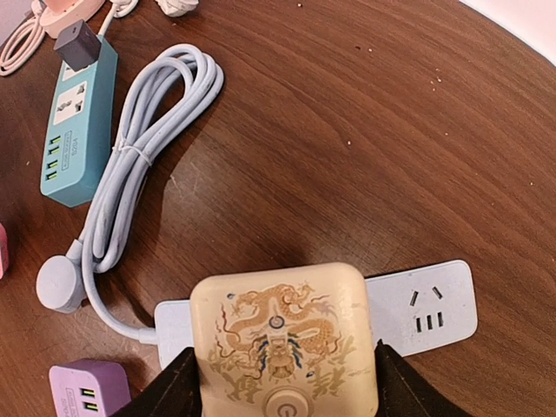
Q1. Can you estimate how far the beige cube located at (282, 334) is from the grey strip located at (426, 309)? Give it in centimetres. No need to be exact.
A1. 9cm

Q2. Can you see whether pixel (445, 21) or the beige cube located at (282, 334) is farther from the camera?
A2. pixel (445, 21)

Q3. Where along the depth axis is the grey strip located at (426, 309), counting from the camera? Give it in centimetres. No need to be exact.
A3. 13cm

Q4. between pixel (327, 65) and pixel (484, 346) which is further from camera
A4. pixel (327, 65)

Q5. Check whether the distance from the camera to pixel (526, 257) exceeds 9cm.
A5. yes

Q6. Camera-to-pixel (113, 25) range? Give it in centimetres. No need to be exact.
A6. 26cm

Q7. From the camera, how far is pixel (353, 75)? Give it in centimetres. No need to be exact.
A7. 20cm

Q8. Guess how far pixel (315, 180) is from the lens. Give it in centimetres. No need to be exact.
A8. 18cm

